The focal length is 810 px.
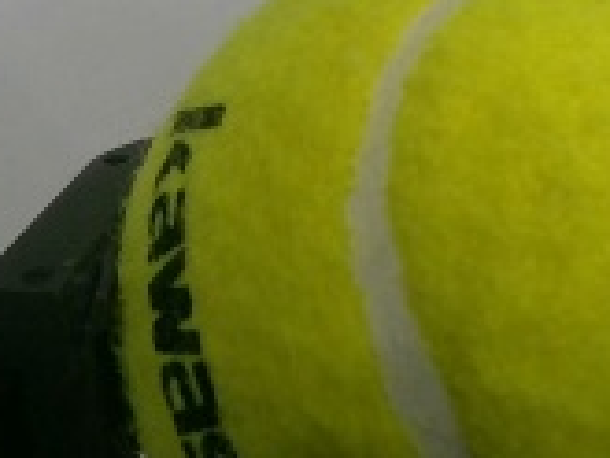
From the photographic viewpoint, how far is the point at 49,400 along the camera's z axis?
0.07m

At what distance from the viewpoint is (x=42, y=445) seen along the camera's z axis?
0.252ft

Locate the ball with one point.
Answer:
(552,289)

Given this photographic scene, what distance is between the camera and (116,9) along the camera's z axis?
9.01 inches

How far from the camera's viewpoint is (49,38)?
22.3 cm

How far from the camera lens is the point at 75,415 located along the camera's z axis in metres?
0.07
